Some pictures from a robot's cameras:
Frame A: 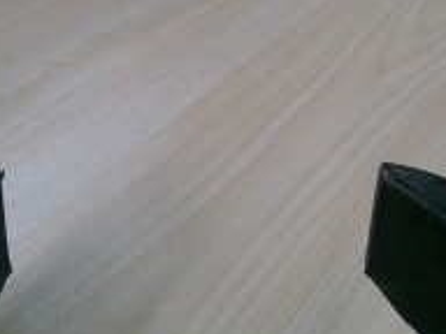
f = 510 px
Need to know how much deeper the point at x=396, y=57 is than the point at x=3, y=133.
0.09 meters
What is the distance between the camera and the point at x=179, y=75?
0.18 meters
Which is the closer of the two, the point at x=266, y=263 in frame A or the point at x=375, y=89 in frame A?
the point at x=266, y=263 in frame A
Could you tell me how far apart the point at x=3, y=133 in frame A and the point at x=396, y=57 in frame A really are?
0.16 meters
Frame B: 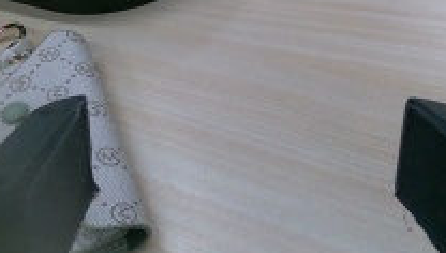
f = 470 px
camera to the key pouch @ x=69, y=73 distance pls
0.19 meters
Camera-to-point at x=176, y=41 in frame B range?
0.23 meters
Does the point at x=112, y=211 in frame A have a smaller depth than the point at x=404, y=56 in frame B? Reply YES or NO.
YES
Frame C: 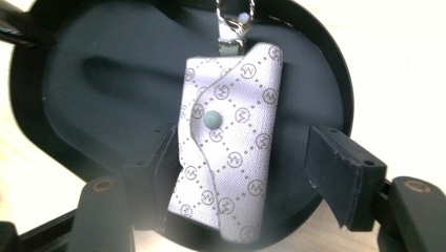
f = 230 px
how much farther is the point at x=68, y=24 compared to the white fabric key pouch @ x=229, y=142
0.09 meters
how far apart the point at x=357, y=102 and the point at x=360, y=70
0.02 meters
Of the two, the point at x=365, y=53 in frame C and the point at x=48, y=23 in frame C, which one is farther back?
the point at x=48, y=23 in frame C
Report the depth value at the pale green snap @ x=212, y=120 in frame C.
0.13 meters
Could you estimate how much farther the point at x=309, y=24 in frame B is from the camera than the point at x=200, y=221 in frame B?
0.05 meters
